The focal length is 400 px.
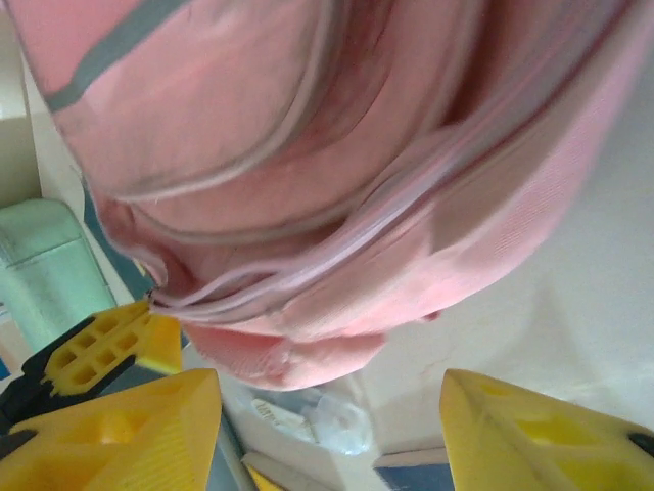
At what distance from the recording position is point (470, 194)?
92 millimetres

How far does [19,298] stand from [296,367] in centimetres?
47.9

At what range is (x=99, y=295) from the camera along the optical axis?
0.512 metres

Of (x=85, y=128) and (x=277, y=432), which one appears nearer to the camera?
(x=85, y=128)

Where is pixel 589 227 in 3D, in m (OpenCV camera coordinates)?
(0.081, -0.006, 0.122)

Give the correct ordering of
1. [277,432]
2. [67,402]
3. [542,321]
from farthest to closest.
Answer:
[277,432]
[67,402]
[542,321]

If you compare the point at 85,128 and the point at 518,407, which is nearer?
the point at 518,407

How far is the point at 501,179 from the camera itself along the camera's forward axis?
0.088 metres

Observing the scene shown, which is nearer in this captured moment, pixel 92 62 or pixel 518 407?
pixel 518 407

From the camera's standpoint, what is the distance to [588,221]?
12.1cm

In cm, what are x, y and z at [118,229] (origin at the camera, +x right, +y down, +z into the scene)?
(-12.2, -0.9, 23.5)

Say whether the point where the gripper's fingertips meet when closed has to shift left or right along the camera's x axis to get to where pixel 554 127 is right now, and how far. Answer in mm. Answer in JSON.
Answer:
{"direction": "right", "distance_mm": 46}

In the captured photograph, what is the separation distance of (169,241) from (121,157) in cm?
4.4

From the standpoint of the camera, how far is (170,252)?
0.198m

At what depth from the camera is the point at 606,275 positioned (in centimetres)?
12.4

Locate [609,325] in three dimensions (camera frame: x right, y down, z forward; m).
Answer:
(0.093, 0.026, 0.130)

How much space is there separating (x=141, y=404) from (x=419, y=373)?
0.154 meters

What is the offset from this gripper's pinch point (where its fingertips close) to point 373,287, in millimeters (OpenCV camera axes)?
(12, -22, 15)

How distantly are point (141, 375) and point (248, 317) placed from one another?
96 mm

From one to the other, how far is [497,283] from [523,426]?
3.42 inches

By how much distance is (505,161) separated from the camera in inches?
3.43

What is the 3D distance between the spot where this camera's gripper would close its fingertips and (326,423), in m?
0.181

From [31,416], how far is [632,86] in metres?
0.257

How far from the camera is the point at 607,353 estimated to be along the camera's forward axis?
0.134m

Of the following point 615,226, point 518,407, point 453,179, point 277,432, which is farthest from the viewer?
point 277,432

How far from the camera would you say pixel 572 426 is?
0.224 feet

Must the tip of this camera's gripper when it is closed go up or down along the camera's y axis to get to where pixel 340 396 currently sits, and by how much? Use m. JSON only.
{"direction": "down", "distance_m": 0.059}
